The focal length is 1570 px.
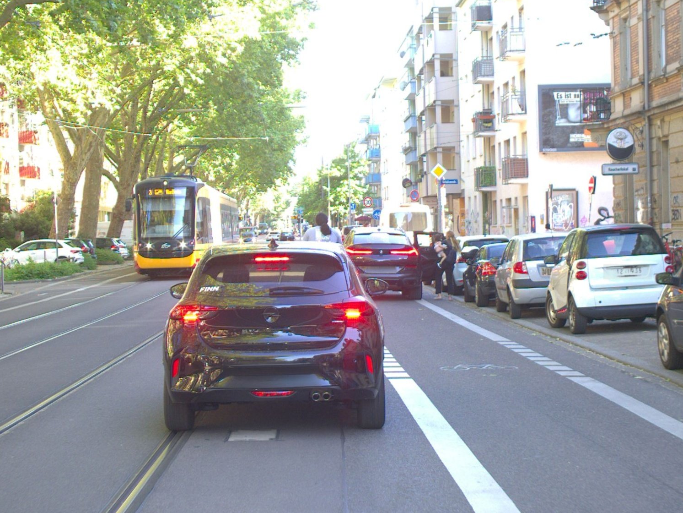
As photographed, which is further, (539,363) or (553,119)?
(553,119)

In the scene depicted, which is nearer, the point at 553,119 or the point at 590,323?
the point at 590,323

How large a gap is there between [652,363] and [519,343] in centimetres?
418

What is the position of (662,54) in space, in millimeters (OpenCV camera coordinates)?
(8993, -5611, 44015)

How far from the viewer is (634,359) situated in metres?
18.2

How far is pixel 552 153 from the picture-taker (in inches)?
2570

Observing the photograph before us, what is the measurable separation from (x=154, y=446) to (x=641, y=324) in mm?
13936

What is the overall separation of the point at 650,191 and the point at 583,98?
20074 millimetres

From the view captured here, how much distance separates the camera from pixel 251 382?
36.9ft

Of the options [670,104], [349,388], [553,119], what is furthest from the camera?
[553,119]

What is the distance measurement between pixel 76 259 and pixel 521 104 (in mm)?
19962

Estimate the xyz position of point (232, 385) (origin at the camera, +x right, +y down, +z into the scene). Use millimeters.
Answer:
(-775, 914, 11148)

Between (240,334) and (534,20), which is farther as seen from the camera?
(534,20)

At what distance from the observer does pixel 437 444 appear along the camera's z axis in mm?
11341

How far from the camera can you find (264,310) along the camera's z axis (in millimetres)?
11297

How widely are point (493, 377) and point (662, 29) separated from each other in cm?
2936

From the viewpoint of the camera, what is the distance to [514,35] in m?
75.1

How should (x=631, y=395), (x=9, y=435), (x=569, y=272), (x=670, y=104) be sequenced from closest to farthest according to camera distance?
(x=9, y=435), (x=631, y=395), (x=569, y=272), (x=670, y=104)

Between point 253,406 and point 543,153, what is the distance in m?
56.2

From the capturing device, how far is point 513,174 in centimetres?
7636

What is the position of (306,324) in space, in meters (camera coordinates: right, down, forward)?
(-0.26, 0.49, 11.36)

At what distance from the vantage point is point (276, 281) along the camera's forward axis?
11.7 metres

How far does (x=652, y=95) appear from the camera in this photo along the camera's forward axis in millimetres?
45138
